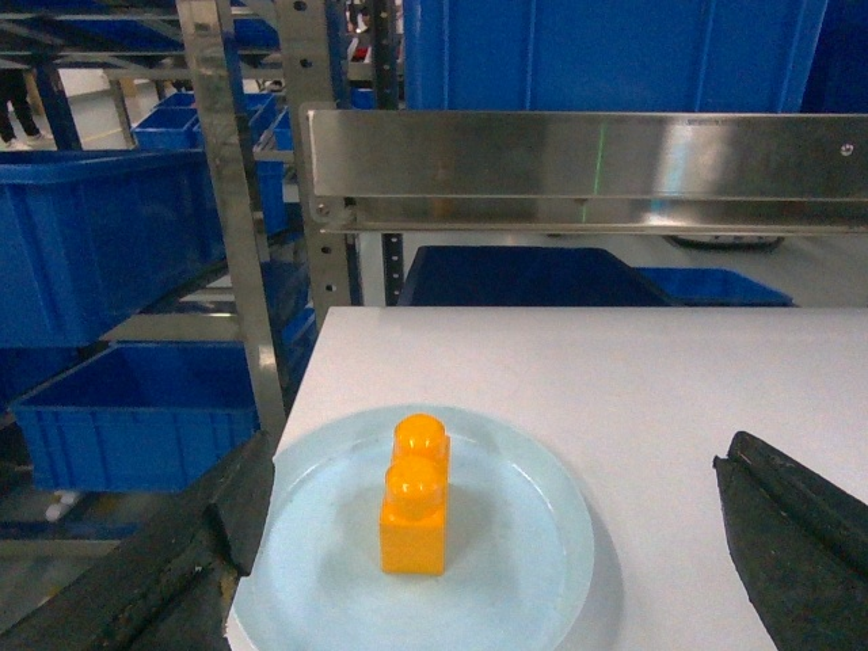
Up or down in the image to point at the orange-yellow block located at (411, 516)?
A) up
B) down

B) down

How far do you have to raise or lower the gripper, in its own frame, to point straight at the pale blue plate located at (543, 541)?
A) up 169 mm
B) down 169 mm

B) down 169 mm

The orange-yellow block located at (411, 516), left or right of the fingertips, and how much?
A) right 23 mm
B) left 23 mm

B) left 23 mm

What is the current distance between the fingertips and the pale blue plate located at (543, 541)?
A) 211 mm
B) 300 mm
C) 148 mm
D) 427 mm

A) 211 mm

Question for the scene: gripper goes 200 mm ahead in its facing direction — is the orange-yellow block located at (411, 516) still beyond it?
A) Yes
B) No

B) No

